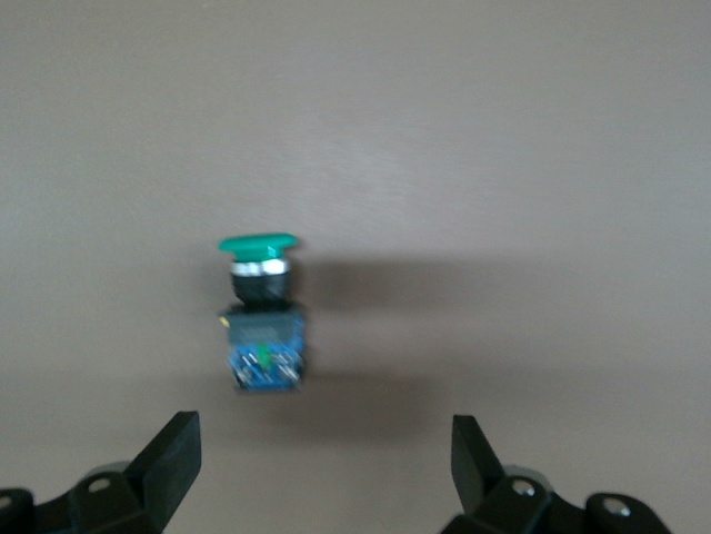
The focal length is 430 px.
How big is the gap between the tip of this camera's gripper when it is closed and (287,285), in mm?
78

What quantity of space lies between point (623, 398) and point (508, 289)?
9.1 centimetres

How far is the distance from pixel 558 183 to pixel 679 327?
10.6cm

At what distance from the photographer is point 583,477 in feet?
0.796

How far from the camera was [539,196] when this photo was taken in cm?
23.1

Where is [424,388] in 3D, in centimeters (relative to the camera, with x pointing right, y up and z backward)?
(3.7, -6.7, -24.0)

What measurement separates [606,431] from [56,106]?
0.353 m

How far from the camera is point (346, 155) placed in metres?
0.231

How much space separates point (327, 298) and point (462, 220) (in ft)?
0.279

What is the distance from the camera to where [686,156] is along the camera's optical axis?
229mm

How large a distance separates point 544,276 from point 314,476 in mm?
171

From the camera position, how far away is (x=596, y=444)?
0.241 metres

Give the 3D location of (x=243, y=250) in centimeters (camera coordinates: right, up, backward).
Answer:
(-5.5, 0.9, -20.6)

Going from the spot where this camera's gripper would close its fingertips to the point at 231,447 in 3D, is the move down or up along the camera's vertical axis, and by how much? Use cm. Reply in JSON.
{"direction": "down", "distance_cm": 4.2}

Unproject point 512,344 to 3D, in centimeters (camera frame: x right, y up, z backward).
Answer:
(8.5, -4.2, -23.7)

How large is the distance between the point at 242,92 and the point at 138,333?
144 mm

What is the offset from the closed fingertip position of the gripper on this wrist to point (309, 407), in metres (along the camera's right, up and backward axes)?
(-0.017, -0.018, -0.078)

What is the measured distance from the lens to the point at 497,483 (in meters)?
0.109

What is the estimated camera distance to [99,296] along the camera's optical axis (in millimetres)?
238

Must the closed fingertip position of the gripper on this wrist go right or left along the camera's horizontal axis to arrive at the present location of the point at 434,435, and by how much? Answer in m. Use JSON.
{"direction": "right", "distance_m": 0.054}

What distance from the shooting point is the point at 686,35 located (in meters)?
0.225

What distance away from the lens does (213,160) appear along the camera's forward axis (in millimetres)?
232
